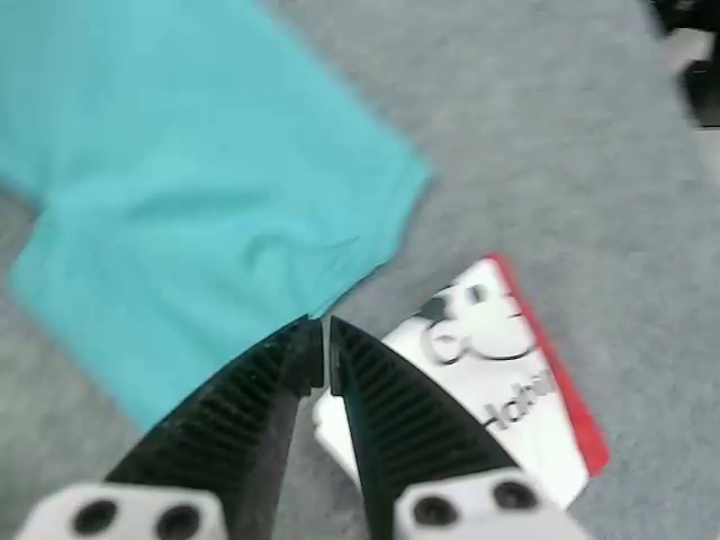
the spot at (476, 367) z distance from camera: 307 millimeters.
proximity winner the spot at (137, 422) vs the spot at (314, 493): The spot at (137, 422).
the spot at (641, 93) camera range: 360 millimeters.
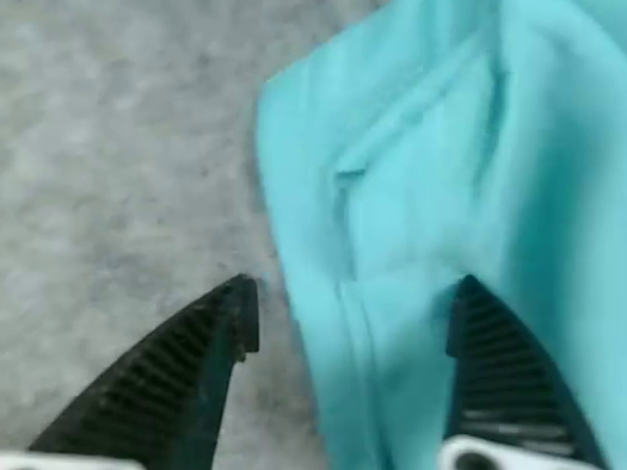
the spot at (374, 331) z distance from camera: 122 millimeters.
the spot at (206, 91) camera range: 97 millimeters.
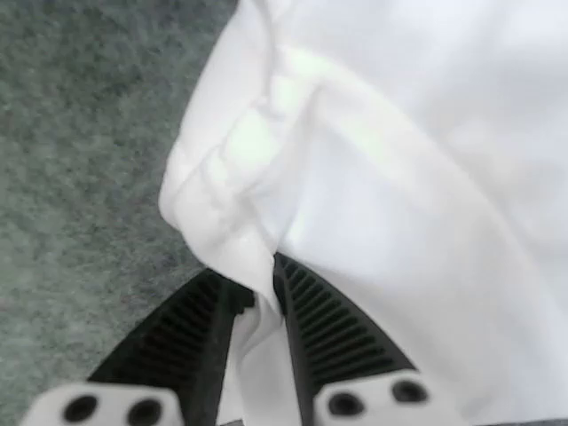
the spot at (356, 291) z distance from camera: 120 millimeters.
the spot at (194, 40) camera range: 93 millimeters.
